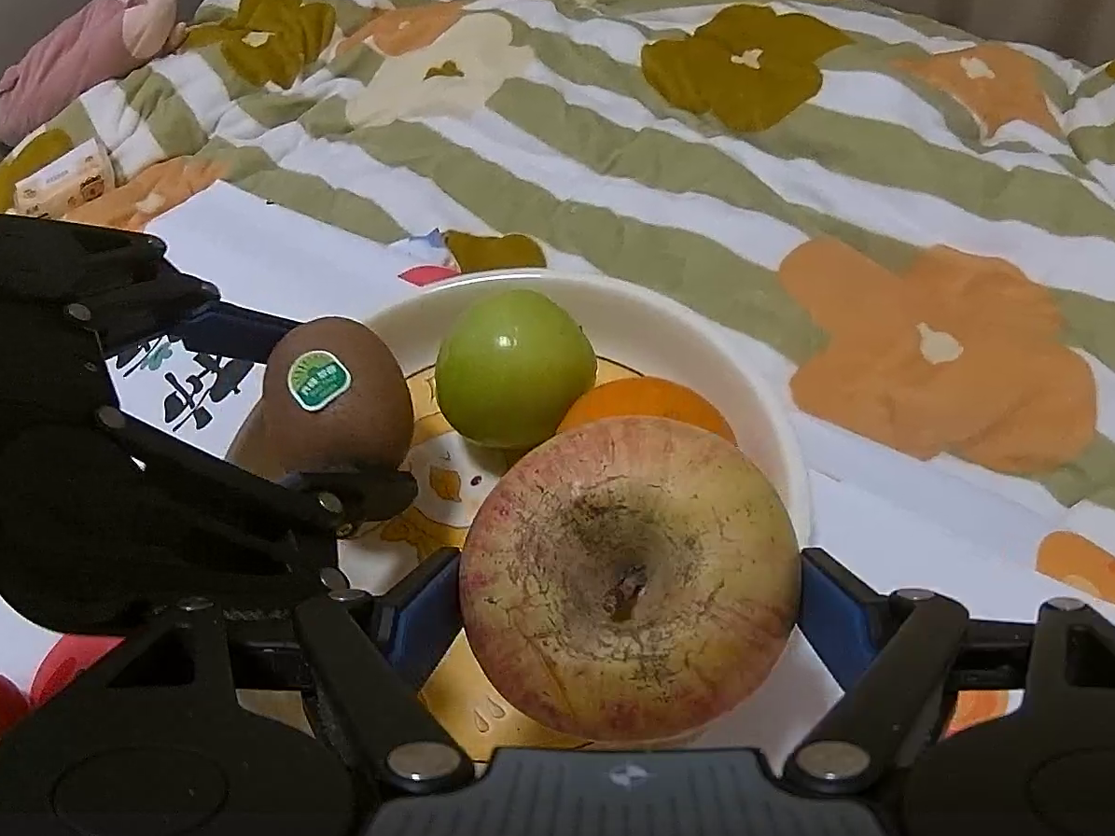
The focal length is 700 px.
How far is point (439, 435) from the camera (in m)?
0.260
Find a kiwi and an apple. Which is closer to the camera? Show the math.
Kiwi: at (337, 403), depth ≈ 19.4 cm
Apple: at (633, 567), depth ≈ 11.5 cm
Comparison: 11.5 < 19.4
Answer: apple
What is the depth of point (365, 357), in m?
0.204
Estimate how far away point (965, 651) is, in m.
0.082
